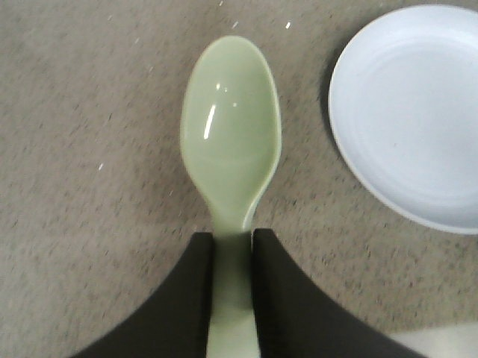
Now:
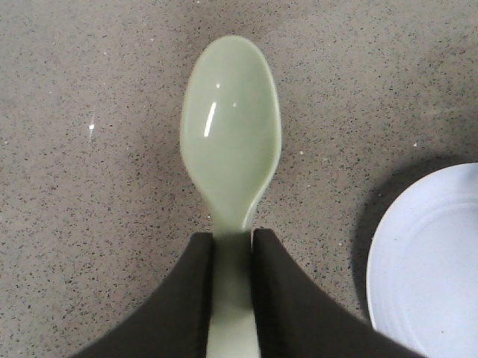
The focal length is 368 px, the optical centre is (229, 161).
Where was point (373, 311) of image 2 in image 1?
[342, 119]
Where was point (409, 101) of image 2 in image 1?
out of view
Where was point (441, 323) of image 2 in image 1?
[402, 135]
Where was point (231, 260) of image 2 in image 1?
moved
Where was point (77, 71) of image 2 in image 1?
out of view
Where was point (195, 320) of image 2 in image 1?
on the gripper
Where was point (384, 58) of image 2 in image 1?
out of view
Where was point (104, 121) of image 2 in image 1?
out of view
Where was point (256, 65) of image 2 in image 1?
moved
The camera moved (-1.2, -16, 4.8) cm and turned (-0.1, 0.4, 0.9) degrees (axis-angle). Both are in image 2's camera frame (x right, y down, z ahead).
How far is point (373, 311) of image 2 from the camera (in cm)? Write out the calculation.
Same point in image 1: (342, 119)
Lens distortion: small
Corrected for the turn = (342, 119) rotated by (0.1, -0.4, -0.9) degrees = (339, 117)
Shift in y = 117 - 311 = -194 px
Pixels from centre = 117 - 161 = -44 px
Depth = (focal length * move down - pixels from centre * move ahead) / shift = (368 * (-16) - (-44) * 4.8) / (-194) = (-5888 - (-211.2)) / (-194) = -5676.8 / (-194) = 29.3 cm
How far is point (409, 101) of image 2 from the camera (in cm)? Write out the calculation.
Same point in image 1: out of view, so can't triangulate
Depth: about 37.4 cm
